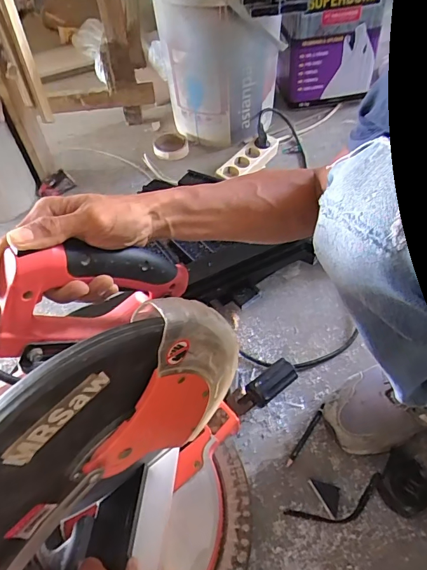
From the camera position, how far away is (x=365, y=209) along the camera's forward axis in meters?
0.279

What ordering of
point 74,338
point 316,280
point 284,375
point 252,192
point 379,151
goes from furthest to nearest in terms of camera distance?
point 316,280 → point 284,375 → point 252,192 → point 74,338 → point 379,151

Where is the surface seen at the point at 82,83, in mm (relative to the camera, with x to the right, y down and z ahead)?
(-418, -644, 1301)

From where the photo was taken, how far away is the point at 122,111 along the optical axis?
1.107 m

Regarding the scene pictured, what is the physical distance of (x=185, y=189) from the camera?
0.410 meters

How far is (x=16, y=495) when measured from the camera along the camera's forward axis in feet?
1.043

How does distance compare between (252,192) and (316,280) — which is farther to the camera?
(316,280)

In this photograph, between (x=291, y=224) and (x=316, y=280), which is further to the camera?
(x=316, y=280)

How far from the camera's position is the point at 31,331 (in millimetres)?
349

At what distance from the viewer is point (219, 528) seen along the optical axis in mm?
472

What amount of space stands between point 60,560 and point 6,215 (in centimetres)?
73.3

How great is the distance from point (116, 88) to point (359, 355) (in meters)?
0.849

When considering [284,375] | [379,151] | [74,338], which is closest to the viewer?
[379,151]

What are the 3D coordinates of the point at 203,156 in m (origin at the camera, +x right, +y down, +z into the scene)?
(-0.025, -0.319, 1.012)

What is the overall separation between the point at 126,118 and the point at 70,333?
0.907 meters

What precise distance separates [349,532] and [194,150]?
0.856 m

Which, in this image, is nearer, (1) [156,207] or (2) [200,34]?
(1) [156,207]

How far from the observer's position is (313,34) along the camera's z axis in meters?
0.943

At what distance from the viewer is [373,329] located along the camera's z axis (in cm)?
38.9

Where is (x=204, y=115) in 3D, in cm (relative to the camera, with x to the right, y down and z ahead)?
(-2.2, -40.5, 97.1)

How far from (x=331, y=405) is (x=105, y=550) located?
333 millimetres

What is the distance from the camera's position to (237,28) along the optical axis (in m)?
0.816

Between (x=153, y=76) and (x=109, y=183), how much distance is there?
0.491 metres
